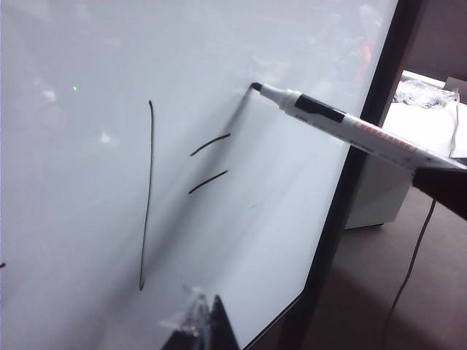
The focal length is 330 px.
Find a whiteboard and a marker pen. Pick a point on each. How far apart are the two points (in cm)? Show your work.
Whiteboard: at (85, 63), depth ≈ 12.9 cm
Marker pen: at (363, 135), depth ≈ 18.5 cm
Difference in the image plane ≈ 13.1 cm
Depth difference = 18.5 - 12.9 = 5.6 cm
Total distance = sqrt(difference in the image plane^2 + depth difference^2) = sqrt(13.1^2 + 5.6^2) = 14.2 cm
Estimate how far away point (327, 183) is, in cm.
39.0
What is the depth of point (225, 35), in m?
0.174
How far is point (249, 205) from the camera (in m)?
0.274
